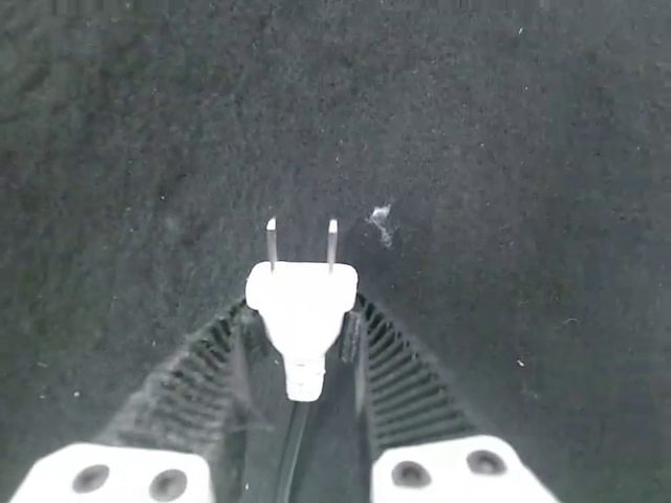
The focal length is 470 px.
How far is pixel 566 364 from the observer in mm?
170

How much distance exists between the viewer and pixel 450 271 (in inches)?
6.59

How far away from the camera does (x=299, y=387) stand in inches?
4.90

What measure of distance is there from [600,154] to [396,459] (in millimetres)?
152

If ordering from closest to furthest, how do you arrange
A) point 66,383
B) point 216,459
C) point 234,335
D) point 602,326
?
point 216,459 < point 234,335 < point 66,383 < point 602,326

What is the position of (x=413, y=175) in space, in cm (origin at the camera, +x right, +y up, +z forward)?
(3.0, 2.5, 16.8)

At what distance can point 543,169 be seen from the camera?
174 millimetres

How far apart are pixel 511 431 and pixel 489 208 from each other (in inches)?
3.08

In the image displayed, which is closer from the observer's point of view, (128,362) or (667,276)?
(128,362)

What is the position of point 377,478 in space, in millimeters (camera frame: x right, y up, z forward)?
(7, -35, 72)

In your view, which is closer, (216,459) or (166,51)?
(216,459)

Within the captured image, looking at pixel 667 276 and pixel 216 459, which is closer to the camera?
pixel 216 459

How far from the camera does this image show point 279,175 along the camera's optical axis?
0.162 m

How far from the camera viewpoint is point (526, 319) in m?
0.170

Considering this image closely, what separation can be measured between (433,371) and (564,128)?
0.407 ft

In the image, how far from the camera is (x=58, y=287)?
0.152m

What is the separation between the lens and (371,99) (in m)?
0.168

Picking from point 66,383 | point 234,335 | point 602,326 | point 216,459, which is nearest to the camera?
point 216,459

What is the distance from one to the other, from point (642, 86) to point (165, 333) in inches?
7.71

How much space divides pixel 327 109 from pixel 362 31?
3.1 cm

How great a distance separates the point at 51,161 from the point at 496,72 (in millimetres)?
156

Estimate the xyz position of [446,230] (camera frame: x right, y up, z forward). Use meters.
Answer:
(0.041, 0.005, 0.168)

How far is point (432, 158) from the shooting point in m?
0.169
